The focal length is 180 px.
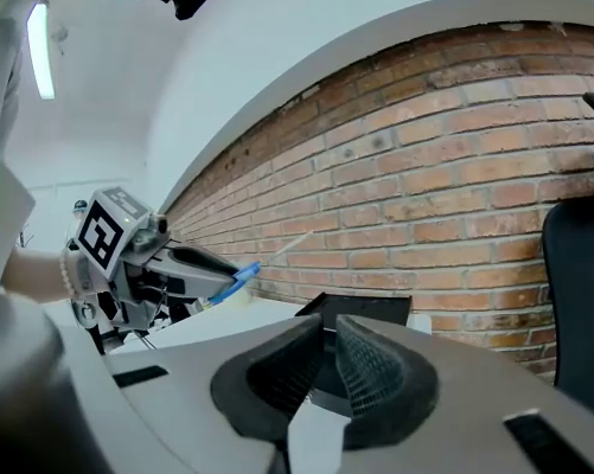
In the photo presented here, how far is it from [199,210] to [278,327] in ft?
4.366

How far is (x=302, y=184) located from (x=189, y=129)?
2.634 feet

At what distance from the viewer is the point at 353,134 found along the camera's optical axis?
1.382 ft

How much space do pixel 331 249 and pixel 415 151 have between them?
35.9 cm

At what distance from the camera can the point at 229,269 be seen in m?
0.240

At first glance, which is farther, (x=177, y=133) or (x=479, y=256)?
(x=177, y=133)

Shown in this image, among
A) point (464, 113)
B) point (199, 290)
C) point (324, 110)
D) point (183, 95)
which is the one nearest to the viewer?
point (199, 290)

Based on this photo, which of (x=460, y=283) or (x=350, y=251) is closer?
(x=460, y=283)

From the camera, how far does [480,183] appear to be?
0.808 ft

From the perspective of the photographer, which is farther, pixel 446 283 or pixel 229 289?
pixel 446 283

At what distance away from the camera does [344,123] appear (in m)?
0.432

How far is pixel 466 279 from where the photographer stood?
0.296 meters

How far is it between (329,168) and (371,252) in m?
0.273

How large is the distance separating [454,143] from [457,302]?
379mm

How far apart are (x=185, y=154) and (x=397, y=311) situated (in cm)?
120.5

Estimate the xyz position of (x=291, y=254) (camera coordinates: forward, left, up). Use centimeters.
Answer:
(66.0, 2.2, -6.3)

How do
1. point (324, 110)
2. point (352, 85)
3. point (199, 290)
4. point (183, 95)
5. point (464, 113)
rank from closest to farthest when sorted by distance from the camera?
point (199, 290) → point (464, 113) → point (352, 85) → point (324, 110) → point (183, 95)

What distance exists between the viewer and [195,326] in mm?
609

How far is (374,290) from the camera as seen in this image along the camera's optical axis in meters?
0.463

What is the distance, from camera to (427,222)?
342 millimetres

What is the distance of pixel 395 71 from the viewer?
0.995ft

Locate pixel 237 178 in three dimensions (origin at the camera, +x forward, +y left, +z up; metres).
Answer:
(0.820, 0.287, 0.274)

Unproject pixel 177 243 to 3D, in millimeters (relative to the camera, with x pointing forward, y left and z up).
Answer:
(239, 171, -11)
